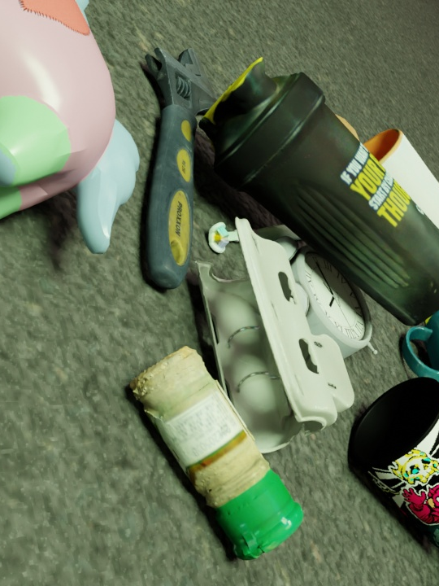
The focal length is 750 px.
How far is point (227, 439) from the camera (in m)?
0.366
